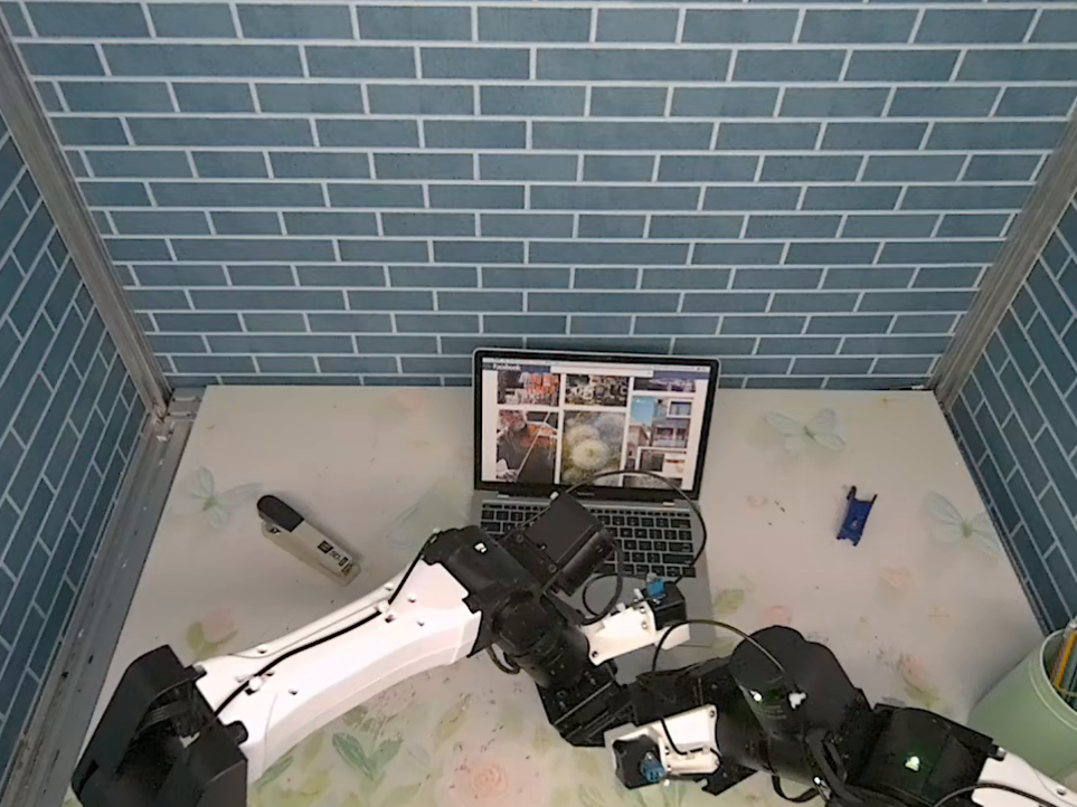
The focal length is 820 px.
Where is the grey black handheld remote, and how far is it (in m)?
(280, 521), 1.020 m
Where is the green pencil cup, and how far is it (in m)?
(1029, 719), 0.780 m
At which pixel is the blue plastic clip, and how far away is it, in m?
(858, 509), 1.081 m
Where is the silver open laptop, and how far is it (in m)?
(627, 434), 1.049 m
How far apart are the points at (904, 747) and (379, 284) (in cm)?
84.4
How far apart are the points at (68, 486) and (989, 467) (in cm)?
123.8
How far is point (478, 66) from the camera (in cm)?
89.4
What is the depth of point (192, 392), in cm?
124.7
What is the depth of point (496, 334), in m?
1.186
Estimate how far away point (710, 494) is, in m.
1.111
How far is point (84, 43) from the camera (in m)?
0.876
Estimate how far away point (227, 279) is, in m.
1.114
